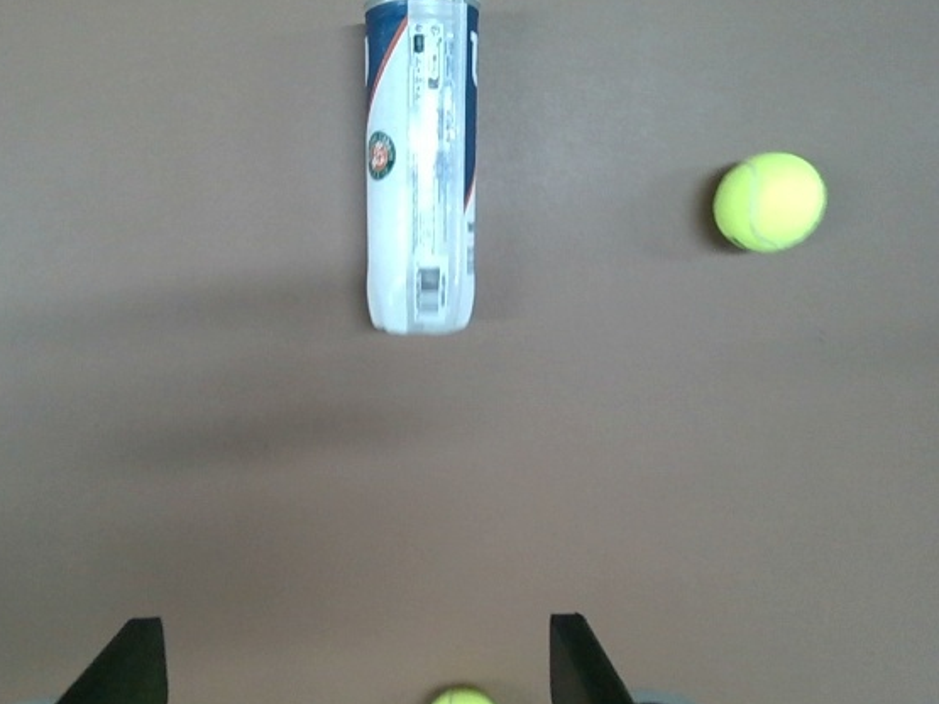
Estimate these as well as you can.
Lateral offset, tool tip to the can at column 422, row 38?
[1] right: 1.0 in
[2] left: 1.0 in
[1] right: 1.0 in
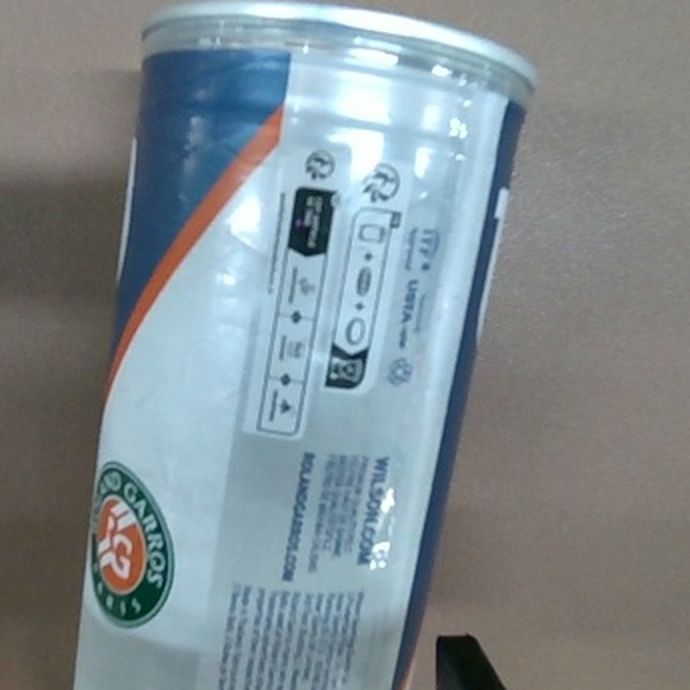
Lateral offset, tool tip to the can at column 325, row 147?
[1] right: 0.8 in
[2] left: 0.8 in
[1] right: 0.8 in
